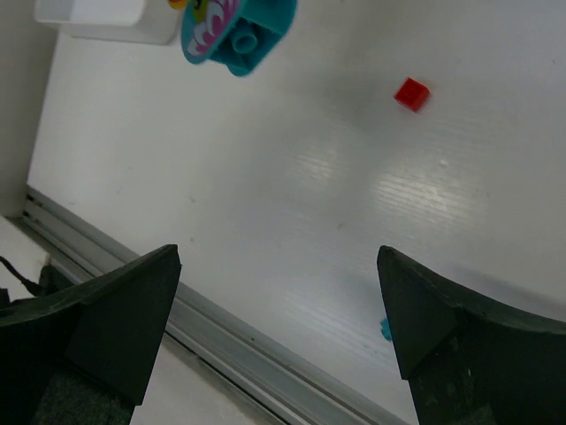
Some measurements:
Question: If we keep only the pixel columns to the left of the teal rounded lego seen at 252,31's center, is the tiny red lego seen at 413,93's center kept?
a. yes
b. no
Answer: b.

Question: In image terms, which way, right or left, should the gripper shift to go from the teal rounded lego seen at 252,31 over to the tiny red lego seen at 413,93?
a. left
b. right
Answer: b.

